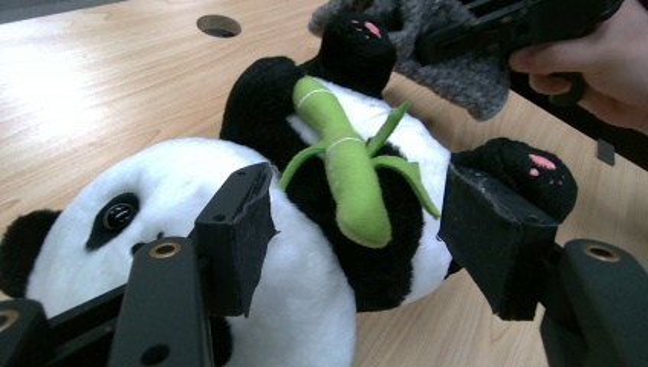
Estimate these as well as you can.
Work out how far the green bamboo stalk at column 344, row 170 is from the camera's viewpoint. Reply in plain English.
The distance between the lens and the green bamboo stalk at column 344, row 170 is 4.6 inches.
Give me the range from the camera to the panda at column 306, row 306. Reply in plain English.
Seen from the camera, the panda at column 306, row 306 lies at a depth of 4.7 inches.
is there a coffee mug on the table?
no, there's no coffee mug in view.
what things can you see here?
a plush panda with a green bamboo stalk, something grey and fuzzy, a hand holding a black tool, black gripper jaws and a wooden table.
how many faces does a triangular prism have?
a triangular prism has five faces.
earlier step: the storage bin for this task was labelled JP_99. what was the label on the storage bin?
JP_99
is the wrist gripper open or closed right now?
it's open
